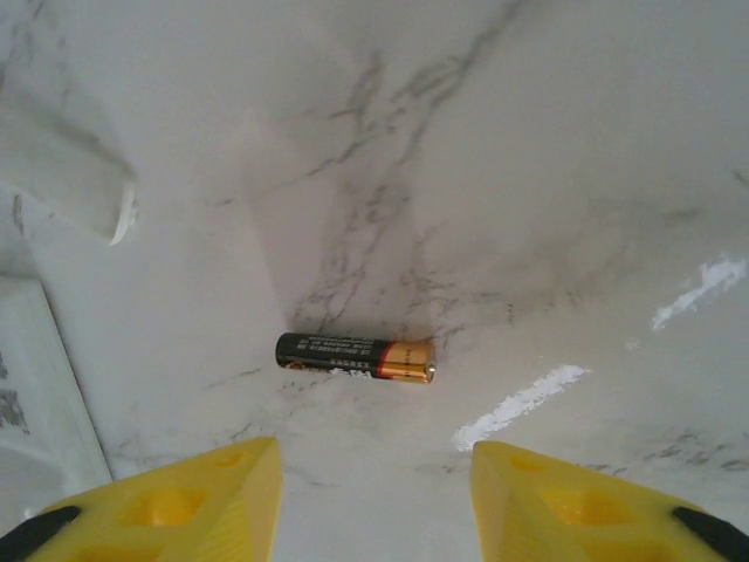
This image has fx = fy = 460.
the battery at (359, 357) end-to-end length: 4.4 cm
